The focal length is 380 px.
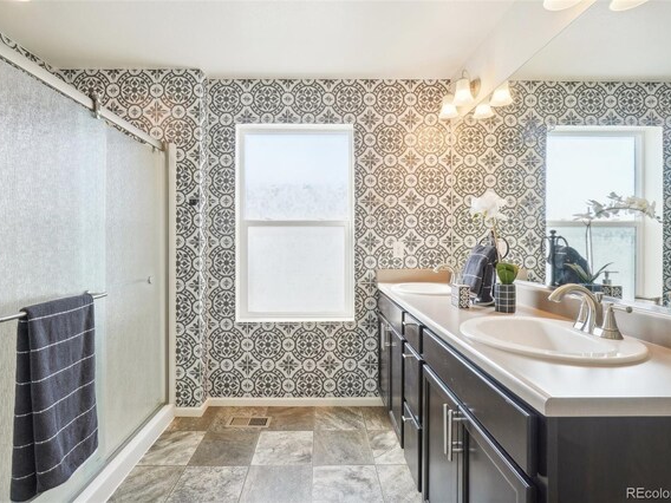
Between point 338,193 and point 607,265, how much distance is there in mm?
1796

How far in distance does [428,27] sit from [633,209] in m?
1.47

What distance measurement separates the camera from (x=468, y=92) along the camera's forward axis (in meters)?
2.35

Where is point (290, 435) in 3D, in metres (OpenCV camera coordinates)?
(-0.28, 1.13, 2.30)

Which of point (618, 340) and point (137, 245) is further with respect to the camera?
point (137, 245)

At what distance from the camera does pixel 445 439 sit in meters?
1.26

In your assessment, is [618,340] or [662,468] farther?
[618,340]

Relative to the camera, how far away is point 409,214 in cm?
274

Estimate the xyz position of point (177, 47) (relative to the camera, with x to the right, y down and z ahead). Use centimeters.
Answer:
(-98, -126, 229)

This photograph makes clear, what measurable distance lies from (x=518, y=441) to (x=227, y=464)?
171 centimetres

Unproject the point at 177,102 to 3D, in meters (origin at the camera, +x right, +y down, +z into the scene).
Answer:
(-1.10, -1.04, 2.59)

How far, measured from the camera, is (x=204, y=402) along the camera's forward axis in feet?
8.60

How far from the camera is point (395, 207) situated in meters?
2.73

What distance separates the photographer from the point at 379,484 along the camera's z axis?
184 centimetres

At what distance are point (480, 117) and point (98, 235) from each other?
2.21 metres

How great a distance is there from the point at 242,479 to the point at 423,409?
1.01 metres

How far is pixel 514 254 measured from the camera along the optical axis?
6.33ft

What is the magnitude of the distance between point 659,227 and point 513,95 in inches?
40.6

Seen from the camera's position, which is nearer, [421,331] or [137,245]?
[421,331]

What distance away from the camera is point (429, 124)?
8.98 feet

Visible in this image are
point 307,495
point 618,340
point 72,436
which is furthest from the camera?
point 307,495

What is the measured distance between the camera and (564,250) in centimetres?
159

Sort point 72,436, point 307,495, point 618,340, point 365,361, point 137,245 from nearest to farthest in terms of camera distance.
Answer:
1. point 618,340
2. point 72,436
3. point 307,495
4. point 137,245
5. point 365,361
